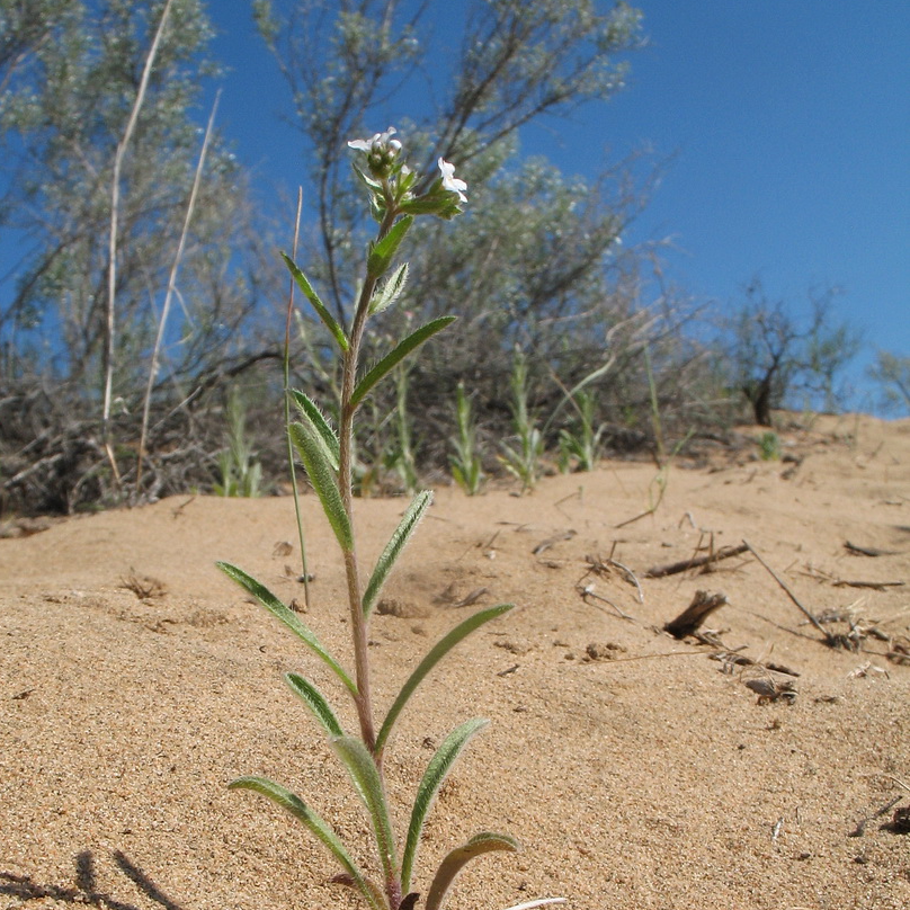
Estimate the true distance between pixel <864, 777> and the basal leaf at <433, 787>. approximately 4.5 inches
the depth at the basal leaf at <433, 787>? approximately 7.6 inches
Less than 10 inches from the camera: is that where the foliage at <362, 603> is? yes
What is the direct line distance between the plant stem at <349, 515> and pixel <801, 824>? approximately 4.8 inches
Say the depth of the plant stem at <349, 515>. approximately 7.2 inches
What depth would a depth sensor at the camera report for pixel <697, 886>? approximately 8.8 inches
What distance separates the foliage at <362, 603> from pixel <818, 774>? approximately 4.8 inches
